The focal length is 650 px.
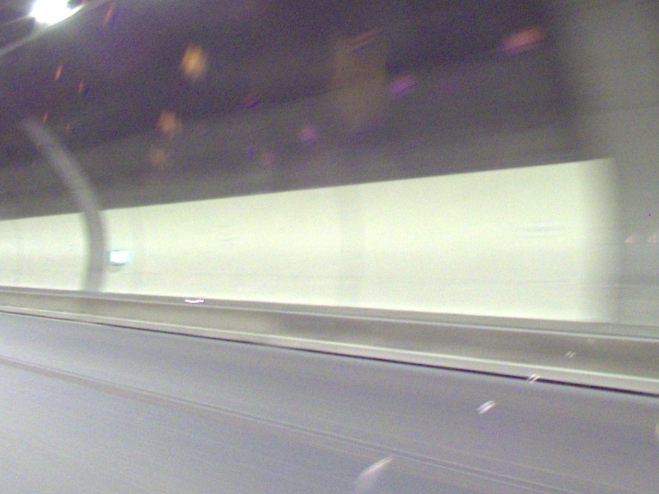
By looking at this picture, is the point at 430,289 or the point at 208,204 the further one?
the point at 208,204

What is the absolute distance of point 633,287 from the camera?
1154 centimetres

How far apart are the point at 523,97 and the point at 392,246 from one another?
4.75 m

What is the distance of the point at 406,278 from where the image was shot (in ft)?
49.2

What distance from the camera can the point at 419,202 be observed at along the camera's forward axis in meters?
14.7

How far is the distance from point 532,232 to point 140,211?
14422 millimetres

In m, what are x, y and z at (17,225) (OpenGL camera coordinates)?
(-14.07, 0.93, -29.64)

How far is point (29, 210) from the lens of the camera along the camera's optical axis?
2822 centimetres

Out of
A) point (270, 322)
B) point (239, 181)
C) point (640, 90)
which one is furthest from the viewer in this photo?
point (239, 181)

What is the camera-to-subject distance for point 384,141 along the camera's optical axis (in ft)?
48.4

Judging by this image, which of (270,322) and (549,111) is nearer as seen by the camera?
(270,322)

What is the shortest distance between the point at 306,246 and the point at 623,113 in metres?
8.70

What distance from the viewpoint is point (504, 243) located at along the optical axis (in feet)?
43.9

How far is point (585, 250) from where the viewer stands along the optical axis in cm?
1223

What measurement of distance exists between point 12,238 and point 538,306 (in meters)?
25.7

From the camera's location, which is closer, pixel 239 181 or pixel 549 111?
pixel 549 111

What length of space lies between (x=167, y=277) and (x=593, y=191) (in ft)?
46.5

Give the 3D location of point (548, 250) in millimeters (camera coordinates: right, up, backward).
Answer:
(4342, -67, -12723)

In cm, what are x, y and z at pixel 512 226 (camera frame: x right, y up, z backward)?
(378, 41, -1326)

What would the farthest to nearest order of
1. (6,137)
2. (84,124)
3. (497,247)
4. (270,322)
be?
(6,137), (84,124), (497,247), (270,322)

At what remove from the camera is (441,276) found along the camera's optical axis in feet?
47.1

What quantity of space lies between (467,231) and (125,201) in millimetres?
13597

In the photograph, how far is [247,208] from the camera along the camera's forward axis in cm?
1877
